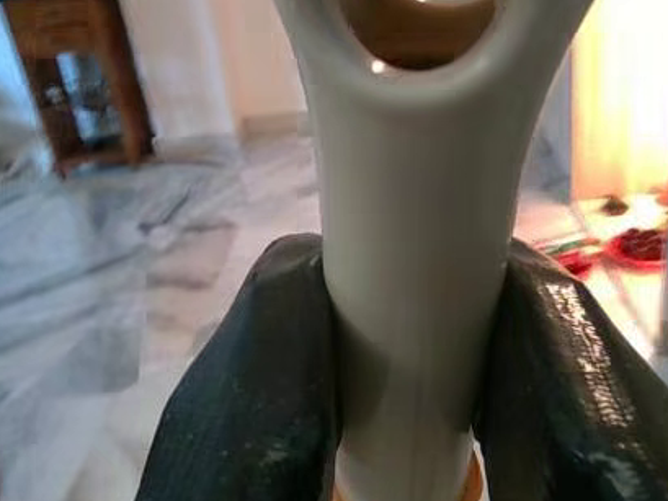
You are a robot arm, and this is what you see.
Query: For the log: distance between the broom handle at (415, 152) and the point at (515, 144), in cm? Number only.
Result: 1.0
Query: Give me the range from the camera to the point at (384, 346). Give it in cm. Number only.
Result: 7.6
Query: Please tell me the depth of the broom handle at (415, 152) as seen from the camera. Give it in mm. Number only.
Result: 61
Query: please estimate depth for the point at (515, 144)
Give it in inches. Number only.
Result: 2.5
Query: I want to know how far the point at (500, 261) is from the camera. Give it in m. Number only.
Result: 0.074
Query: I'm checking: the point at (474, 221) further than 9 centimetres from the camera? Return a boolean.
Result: false
